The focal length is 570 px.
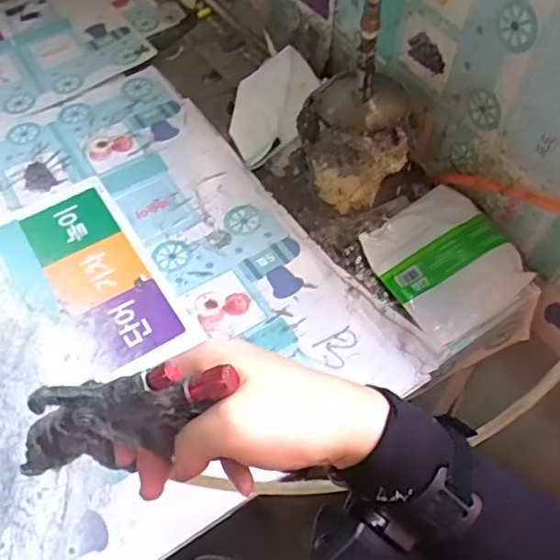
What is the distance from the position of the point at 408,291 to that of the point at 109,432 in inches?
13.11

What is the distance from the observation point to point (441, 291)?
1.772ft

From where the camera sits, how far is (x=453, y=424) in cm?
32.7

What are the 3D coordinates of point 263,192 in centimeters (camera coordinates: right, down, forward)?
(-1.7, -9.5, 62.4)

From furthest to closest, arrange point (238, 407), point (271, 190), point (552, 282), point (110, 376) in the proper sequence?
point (271, 190), point (552, 282), point (110, 376), point (238, 407)

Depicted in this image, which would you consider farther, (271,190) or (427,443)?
(271,190)

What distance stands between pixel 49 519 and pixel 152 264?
0.245m

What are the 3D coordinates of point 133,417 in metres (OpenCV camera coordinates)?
(-0.077, 0.072, 0.301)

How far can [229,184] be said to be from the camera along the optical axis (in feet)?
2.084

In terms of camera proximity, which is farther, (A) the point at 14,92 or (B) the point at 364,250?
(A) the point at 14,92

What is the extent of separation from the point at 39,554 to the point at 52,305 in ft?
0.724

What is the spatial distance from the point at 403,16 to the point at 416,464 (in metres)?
0.443

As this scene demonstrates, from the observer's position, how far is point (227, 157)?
65.7 centimetres

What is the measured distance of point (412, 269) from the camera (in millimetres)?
553

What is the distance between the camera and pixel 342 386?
0.321 metres

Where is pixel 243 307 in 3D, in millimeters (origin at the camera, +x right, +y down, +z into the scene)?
(-34, 26, 544)

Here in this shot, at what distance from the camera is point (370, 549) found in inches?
12.10

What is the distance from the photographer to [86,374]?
507mm

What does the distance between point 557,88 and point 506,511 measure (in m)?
0.324

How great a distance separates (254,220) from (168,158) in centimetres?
13.9

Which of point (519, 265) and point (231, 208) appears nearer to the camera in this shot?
point (519, 265)

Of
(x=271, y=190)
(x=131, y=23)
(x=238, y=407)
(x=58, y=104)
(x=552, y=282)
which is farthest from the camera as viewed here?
(x=131, y=23)

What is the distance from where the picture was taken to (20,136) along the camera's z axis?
0.686m
